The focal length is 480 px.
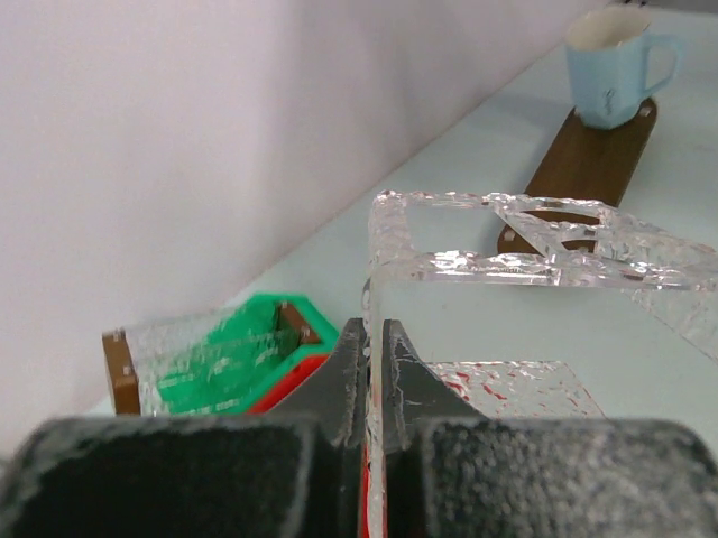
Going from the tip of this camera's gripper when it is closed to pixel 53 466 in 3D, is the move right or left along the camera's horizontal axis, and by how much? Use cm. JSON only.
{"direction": "left", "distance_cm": 2.7}

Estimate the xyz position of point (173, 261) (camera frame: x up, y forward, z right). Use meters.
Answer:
(0.009, 0.625, -0.235)

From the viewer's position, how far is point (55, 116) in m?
0.49

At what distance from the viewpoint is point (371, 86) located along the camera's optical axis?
642mm

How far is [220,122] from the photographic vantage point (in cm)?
57.1

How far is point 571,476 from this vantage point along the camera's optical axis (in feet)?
0.10

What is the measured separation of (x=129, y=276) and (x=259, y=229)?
17.0 cm

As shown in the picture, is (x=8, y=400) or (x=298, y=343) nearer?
(x=298, y=343)

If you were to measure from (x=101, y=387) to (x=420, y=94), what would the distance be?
0.59 m

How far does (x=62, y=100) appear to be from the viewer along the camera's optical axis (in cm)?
48.6

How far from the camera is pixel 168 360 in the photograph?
0.44 metres

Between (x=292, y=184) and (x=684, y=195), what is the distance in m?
0.46

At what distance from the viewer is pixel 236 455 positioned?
1.31 inches

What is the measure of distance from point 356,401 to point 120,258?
582mm

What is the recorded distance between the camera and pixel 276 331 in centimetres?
53.4

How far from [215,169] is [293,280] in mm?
170

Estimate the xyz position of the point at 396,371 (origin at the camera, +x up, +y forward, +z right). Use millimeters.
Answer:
(-21, 97, 8)

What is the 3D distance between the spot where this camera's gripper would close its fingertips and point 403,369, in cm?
5.0

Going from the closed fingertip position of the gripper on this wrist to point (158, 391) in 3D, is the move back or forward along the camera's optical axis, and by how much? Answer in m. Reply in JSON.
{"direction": "forward", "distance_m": 0.294}

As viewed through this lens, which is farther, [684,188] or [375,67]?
[375,67]

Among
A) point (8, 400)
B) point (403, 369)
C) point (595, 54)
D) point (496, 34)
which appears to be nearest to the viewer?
point (403, 369)

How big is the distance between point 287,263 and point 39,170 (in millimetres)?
299

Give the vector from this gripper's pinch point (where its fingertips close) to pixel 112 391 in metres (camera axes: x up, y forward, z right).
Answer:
(-0.084, 0.264, -0.212)

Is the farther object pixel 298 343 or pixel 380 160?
pixel 380 160

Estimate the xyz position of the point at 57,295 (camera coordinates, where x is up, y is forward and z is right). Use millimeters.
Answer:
(-31, 577, -349)

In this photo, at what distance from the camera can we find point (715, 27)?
628 millimetres

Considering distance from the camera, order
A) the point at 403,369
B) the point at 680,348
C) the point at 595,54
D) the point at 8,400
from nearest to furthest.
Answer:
the point at 403,369
the point at 680,348
the point at 595,54
the point at 8,400
